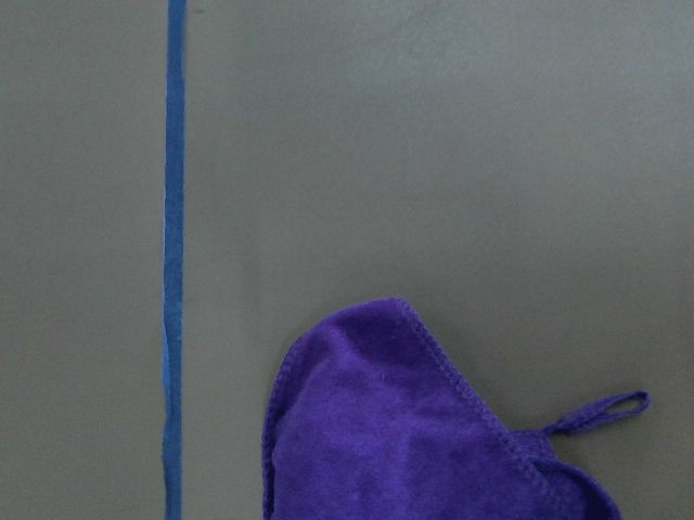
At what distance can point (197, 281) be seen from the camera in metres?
0.247

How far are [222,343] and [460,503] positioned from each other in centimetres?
12.8

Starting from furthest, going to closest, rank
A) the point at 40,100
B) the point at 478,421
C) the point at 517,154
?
the point at 40,100 > the point at 517,154 > the point at 478,421

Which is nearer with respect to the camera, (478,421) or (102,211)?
(478,421)

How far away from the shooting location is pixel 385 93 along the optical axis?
0.800 feet

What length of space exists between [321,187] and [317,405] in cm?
10.2

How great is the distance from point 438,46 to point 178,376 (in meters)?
0.205

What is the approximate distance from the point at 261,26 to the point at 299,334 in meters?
0.154

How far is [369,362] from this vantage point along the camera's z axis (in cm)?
22.7

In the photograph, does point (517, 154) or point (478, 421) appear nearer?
point (478, 421)

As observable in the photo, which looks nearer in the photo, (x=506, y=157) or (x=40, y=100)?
(x=506, y=157)

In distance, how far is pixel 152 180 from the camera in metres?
0.251

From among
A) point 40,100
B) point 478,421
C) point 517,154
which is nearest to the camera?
point 478,421

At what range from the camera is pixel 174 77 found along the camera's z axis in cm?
25.3

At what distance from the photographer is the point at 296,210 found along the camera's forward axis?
245mm

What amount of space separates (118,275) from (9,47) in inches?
5.34

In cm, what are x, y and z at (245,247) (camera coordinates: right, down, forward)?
(-5.0, -0.5, 24.6)

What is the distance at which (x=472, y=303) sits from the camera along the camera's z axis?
236 mm

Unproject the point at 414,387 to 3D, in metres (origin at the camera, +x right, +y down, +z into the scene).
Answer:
(0.030, 0.057, 0.223)

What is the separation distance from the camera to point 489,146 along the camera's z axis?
239 mm

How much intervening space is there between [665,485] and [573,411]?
2.05 inches

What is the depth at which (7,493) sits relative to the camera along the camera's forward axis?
0.817ft

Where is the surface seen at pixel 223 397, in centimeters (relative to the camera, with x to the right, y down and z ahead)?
(-6.0, 6.7, 24.3)
